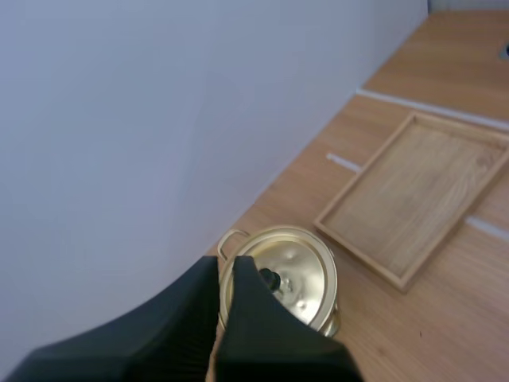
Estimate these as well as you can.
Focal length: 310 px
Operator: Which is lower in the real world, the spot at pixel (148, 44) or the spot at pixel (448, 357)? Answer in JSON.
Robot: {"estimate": "spot at pixel (448, 357)"}
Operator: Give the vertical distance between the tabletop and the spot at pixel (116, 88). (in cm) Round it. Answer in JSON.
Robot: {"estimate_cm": 31}
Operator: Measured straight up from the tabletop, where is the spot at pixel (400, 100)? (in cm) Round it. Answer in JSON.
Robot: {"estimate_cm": 0}
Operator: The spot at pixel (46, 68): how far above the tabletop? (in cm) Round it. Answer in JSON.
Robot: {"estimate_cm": 37}
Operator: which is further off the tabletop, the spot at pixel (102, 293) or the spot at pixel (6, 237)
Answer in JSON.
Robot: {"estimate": "spot at pixel (6, 237)"}
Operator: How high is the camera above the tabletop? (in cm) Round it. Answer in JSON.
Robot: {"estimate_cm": 43}
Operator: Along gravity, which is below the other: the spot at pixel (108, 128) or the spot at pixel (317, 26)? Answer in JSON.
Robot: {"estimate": "spot at pixel (317, 26)"}
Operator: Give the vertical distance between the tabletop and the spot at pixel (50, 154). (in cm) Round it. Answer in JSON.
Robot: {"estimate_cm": 31}
